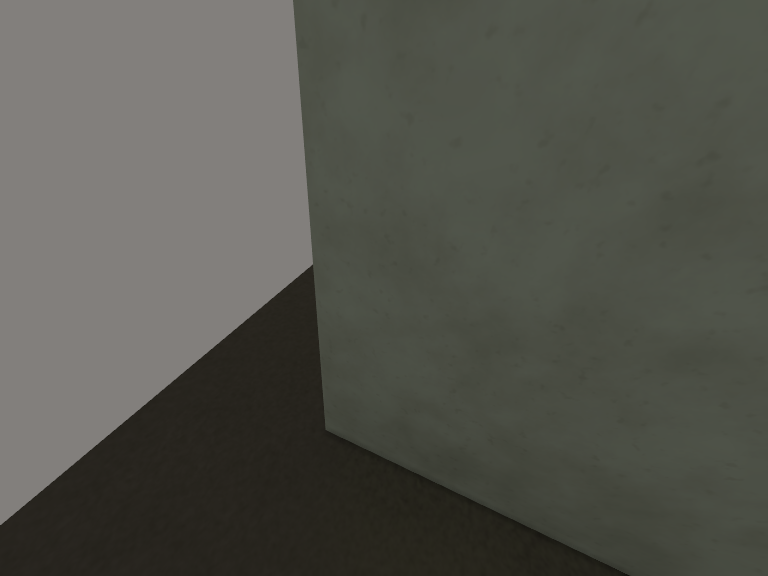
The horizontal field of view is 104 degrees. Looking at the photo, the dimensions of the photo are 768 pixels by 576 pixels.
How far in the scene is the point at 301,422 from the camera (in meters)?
1.947

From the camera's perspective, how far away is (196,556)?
1.399 metres

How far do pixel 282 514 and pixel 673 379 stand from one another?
1774 mm

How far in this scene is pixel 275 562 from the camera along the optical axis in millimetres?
1404

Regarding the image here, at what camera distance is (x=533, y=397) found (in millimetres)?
1091

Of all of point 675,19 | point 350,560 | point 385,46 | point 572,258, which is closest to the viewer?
point 675,19

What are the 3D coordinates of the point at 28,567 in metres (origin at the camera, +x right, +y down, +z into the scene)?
(-1.577, 1.240, 1.328)

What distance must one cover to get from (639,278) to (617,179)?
26.3cm

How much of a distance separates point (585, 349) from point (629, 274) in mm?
271

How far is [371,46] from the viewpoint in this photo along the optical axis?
0.704 metres

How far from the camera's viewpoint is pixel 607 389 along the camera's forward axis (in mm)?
953

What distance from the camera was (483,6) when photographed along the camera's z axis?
594 millimetres

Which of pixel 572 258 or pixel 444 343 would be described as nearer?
pixel 572 258

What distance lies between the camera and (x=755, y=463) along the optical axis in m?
0.892

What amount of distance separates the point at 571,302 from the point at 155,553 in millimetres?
2070

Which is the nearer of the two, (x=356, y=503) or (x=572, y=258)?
(x=572, y=258)

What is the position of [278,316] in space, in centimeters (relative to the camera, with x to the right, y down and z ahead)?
(-95.6, 25.8, 271.2)

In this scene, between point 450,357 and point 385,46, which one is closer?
point 385,46

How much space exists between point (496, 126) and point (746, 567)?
186.5 cm

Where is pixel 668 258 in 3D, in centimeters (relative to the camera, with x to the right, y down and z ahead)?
(66.6, -6.9, 70.0)

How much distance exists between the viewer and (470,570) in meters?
1.435

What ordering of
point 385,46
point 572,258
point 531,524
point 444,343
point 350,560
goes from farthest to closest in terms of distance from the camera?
point 531,524 > point 350,560 > point 444,343 > point 572,258 > point 385,46

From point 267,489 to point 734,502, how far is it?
6.402ft
